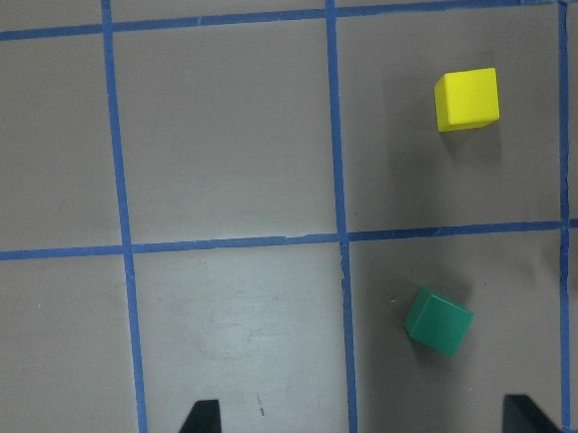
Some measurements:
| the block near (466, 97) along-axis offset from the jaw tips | 12 inches |
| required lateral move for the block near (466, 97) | right |
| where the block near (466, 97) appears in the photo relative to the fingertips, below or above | above |
